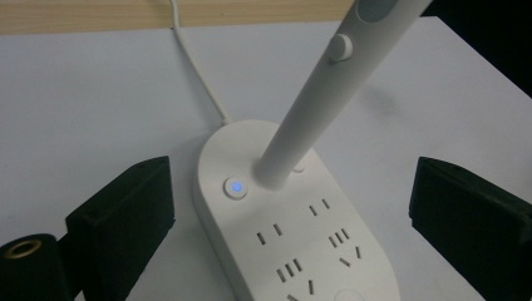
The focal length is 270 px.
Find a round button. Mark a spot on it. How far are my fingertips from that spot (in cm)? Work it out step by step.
Where the fingertips would meet: at (289, 168), depth ≈ 11.4 cm
Round button: at (235, 188), depth ≈ 17.7 cm
Forward = object depth − fingertip depth = 17.7 − 11.4 = 6.3 cm
Right of the fingertips ≈ -3.0 cm
Down from the fingertips ≈ 1.7 cm
Straight-line distance = √(forward² + right² + down²) = √(6.3² + (-3.0)² + 1.7²) = 7.2 cm
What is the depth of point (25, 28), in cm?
25.5
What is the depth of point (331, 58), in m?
0.11
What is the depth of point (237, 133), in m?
0.20
